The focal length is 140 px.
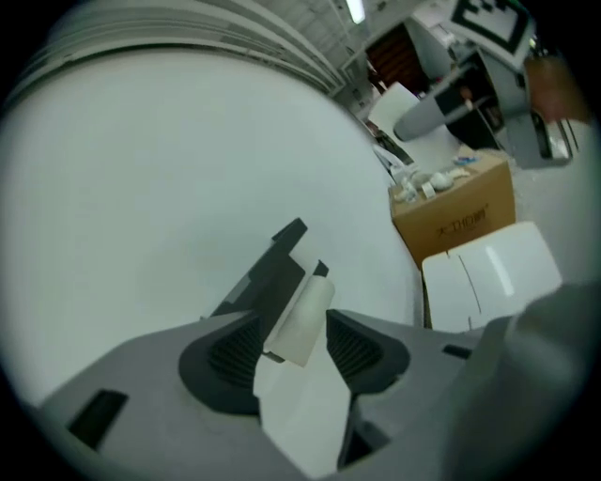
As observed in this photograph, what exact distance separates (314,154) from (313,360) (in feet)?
2.119

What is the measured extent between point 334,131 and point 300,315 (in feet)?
4.101

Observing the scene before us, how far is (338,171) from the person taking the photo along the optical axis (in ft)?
1.956

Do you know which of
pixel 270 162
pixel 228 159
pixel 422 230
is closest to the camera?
pixel 228 159

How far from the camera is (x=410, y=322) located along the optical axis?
53.4 centimetres

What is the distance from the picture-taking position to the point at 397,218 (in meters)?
0.787

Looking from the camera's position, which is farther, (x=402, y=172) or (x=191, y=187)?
(x=402, y=172)

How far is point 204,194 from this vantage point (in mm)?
215

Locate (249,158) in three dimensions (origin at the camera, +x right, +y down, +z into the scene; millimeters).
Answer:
(-126, -201, 310)

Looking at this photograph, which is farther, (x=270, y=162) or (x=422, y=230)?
(x=422, y=230)

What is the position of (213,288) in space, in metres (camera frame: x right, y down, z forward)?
(-0.124, 0.070, 0.177)

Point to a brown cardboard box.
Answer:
(454, 216)

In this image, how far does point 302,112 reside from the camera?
70.6 cm

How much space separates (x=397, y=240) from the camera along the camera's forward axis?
0.778 metres

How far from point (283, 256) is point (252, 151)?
1.052ft

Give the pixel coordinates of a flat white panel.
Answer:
(488,271)

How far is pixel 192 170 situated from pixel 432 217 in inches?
42.45

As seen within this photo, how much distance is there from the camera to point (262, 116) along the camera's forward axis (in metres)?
0.426

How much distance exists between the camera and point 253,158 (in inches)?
12.45
